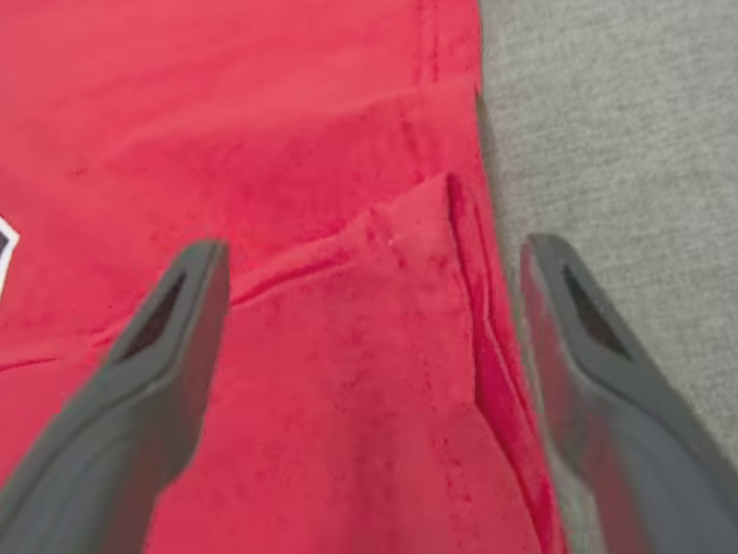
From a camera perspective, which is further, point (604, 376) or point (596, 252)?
point (596, 252)

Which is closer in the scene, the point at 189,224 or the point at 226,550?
the point at 226,550

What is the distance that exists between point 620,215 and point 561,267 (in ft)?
0.252

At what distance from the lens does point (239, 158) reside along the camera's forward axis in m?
0.200

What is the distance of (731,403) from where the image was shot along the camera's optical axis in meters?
0.146

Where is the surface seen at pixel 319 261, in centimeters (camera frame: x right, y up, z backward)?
(-1.1, 0.4, -17.0)

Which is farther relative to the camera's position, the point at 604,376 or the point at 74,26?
the point at 74,26

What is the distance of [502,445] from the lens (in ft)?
0.487

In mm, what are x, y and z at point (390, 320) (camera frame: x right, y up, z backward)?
(5, -9, -161)

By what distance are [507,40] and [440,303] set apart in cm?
8.4

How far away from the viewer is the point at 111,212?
0.690 ft

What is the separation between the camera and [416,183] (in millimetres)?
172

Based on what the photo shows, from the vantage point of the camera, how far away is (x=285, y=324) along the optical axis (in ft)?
0.548

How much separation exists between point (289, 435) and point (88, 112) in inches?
5.23

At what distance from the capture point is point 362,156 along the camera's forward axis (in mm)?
183

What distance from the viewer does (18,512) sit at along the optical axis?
0.232ft

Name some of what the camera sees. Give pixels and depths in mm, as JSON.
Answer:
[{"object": "folded red hem", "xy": [369, 424], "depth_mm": 158}]
